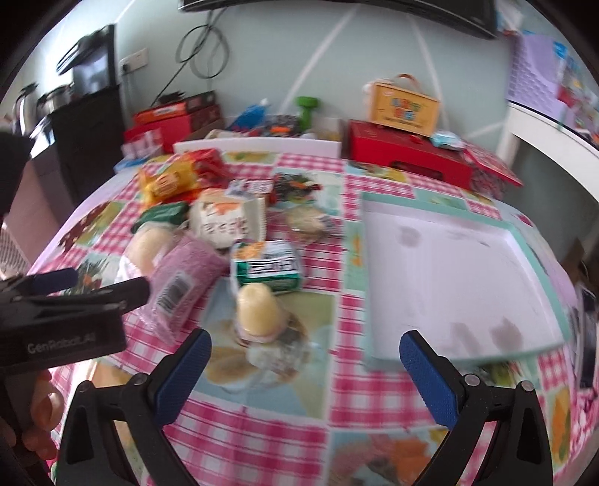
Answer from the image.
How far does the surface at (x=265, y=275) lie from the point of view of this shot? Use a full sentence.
Looking through the camera, the surface at (x=265, y=275) is about 19.7 cm away.
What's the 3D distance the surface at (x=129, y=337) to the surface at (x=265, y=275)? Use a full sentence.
Taking depth into account, the surface at (x=129, y=337) and the surface at (x=265, y=275) are 15.4 cm apart.
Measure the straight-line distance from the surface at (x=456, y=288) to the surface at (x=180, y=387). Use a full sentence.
The estimated distance from the surface at (x=180, y=387) to the surface at (x=456, y=288) is 26.7 cm.
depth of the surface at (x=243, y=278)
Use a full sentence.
From the lens, the surface at (x=243, y=278) is about 19.4 cm away.
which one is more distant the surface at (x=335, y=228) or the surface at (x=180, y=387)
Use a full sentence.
Of the surface at (x=335, y=228) and the surface at (x=180, y=387), the one sitting further away is the surface at (x=335, y=228).
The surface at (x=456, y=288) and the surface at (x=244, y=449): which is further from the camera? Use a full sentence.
Of the surface at (x=456, y=288) and the surface at (x=244, y=449), the one farther from the camera is the surface at (x=456, y=288).
